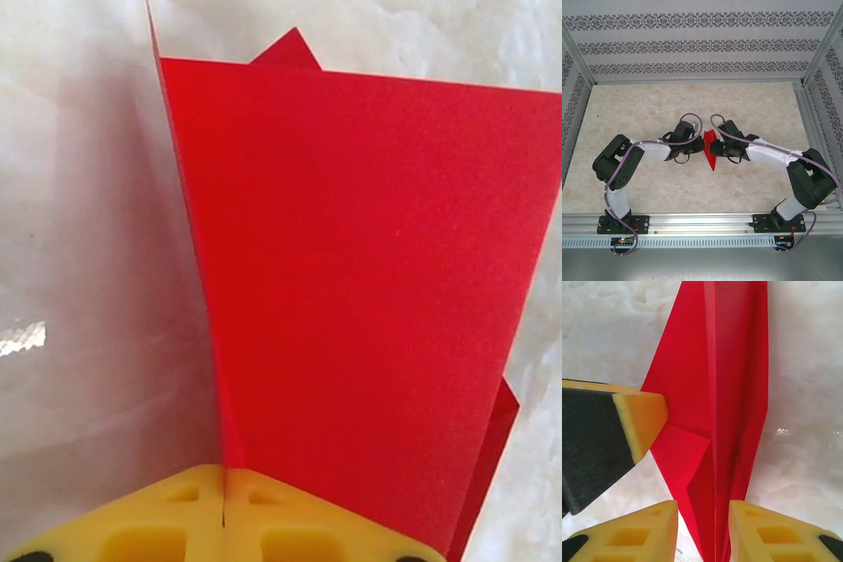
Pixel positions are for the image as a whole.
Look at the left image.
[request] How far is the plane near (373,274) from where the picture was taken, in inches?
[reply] 5.4
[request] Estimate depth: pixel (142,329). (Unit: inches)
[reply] 4.4
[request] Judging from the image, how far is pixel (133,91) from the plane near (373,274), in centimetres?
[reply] 6.8
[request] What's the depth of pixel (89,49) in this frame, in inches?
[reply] 4.2
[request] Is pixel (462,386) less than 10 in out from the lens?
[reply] yes
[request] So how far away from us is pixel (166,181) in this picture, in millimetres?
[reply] 118
